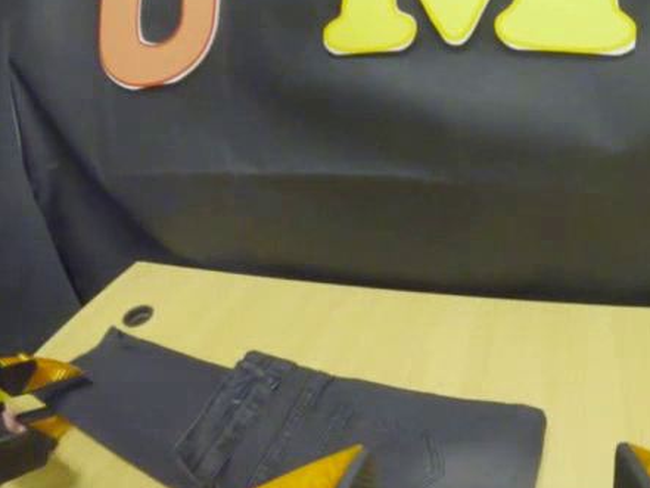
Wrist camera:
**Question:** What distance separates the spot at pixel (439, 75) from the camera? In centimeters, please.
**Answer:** 50.3 centimeters

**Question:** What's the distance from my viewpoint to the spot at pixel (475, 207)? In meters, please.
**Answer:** 0.562 meters

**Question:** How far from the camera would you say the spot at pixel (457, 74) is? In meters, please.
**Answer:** 0.492 meters

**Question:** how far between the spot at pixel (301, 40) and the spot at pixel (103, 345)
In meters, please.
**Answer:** 0.551 meters

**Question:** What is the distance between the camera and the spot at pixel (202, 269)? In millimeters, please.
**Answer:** 843 millimeters

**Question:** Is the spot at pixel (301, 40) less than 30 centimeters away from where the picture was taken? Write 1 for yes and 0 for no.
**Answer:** 0

